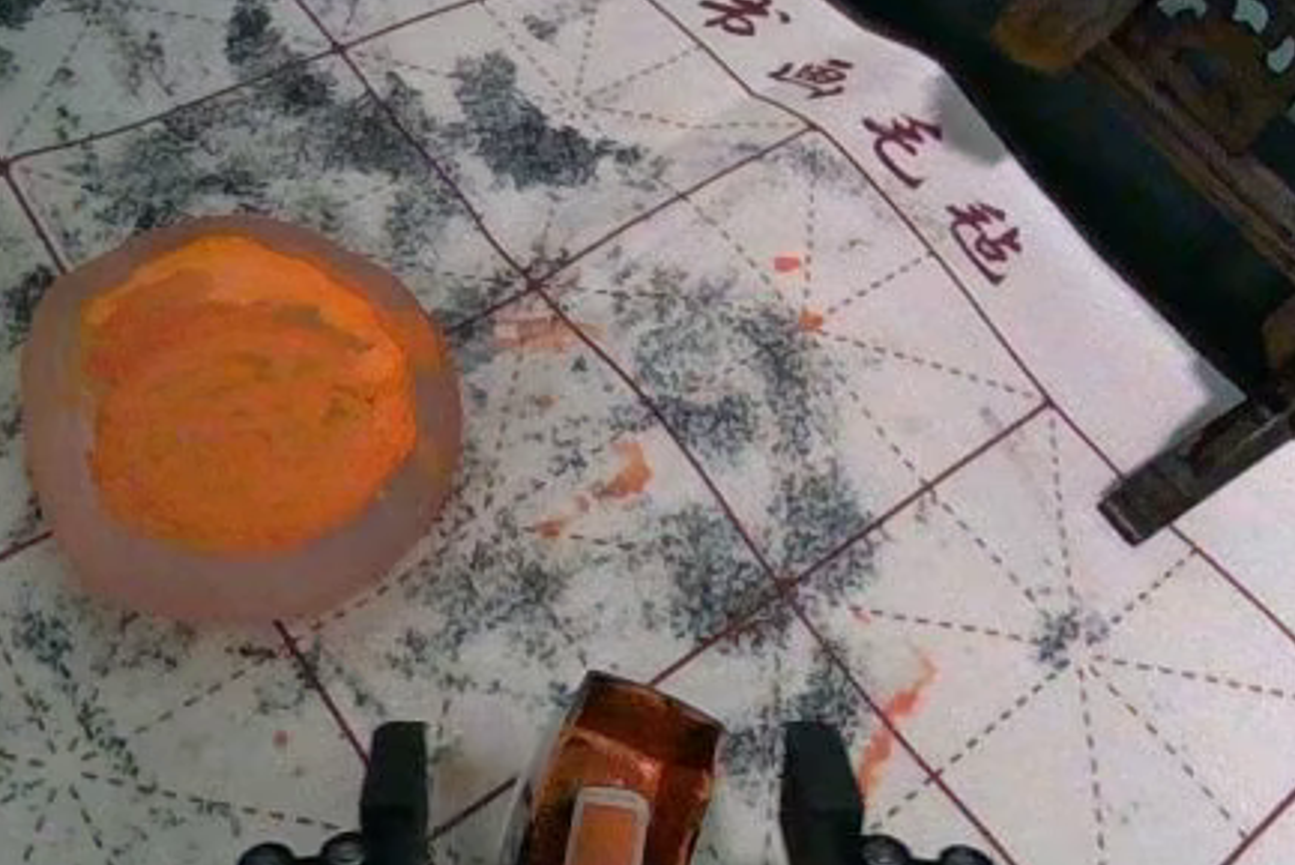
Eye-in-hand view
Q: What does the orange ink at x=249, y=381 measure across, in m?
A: Probably around 0.068 m.
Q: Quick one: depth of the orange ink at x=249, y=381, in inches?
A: 10.4 in or so.
